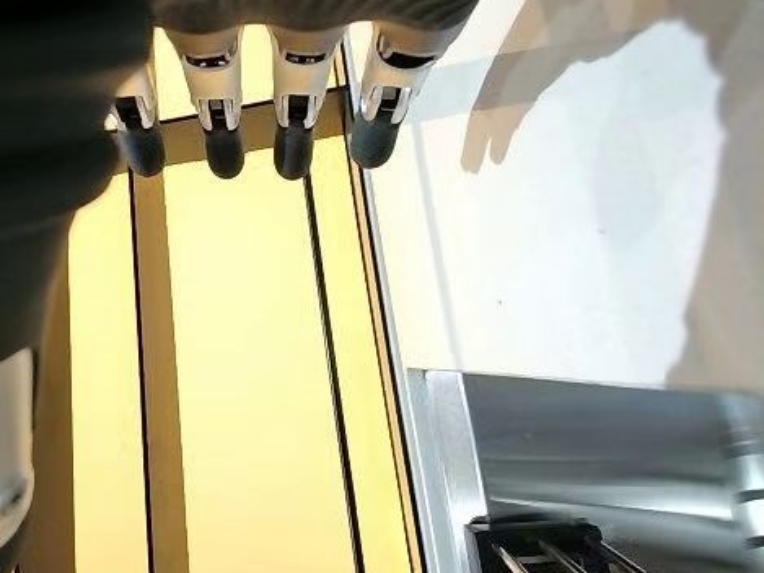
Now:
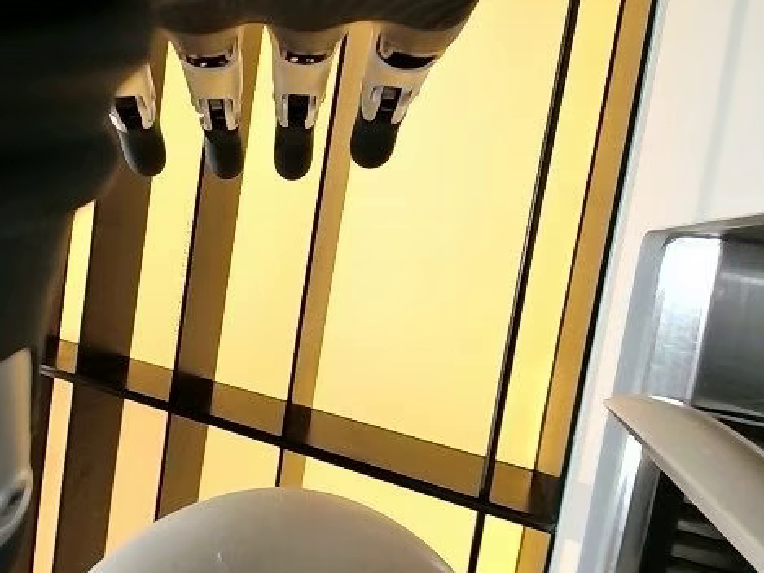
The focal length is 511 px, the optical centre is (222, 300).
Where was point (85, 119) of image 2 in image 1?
on the gripper
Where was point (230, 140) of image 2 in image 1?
on the gripper
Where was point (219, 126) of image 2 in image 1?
on the gripper
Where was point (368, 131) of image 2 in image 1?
on the gripper
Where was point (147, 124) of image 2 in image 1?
on the gripper
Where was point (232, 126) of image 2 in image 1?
on the gripper
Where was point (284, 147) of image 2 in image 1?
on the gripper
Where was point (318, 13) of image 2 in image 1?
on the gripper
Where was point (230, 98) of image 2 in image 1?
on the gripper
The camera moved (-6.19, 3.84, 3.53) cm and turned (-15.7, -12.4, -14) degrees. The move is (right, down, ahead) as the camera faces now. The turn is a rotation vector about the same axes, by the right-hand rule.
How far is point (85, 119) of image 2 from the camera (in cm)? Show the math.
Same point in image 1: it moves with the camera, so can't triangulate
Depth by eye: about 5.7 cm
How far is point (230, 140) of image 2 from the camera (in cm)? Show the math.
Same point in image 1: it moves with the camera, so can't triangulate
Depth by eye: about 17.9 cm
